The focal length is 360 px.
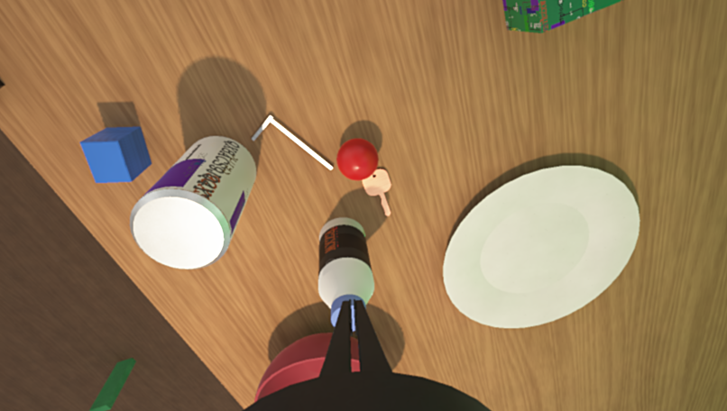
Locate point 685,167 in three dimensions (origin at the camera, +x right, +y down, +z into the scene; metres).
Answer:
(0.358, -0.042, 0.404)

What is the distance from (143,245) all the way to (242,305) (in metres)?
0.214

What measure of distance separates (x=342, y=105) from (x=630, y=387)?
2.183 feet

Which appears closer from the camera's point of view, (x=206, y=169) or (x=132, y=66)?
(x=206, y=169)

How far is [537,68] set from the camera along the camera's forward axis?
33.6 cm

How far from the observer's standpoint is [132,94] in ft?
1.017

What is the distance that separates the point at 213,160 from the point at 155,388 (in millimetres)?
2096

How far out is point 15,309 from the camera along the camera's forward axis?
1.529 m

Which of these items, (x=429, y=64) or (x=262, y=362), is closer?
(x=429, y=64)

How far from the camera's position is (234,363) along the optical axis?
1.582 ft

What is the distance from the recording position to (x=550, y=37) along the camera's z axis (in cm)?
32.4

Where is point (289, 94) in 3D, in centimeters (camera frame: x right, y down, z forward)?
(-6.7, -10.1, 32.4)

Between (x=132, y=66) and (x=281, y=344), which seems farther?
(x=281, y=344)

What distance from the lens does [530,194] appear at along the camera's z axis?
388mm

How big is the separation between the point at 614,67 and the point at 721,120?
0.485 ft

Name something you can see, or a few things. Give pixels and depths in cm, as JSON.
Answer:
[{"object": "ball", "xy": [357, 159], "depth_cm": 31.9}, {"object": "block", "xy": [116, 154], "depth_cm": 29.1}, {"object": "bottle", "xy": [344, 265], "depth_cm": 31.6}, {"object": "plate", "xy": [541, 247], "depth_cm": 43.3}, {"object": "can", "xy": [195, 205], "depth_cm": 23.4}, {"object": "hex key", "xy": [290, 135], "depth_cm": 33.6}]

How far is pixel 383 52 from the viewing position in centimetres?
31.5

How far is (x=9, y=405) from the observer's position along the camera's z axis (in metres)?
1.804
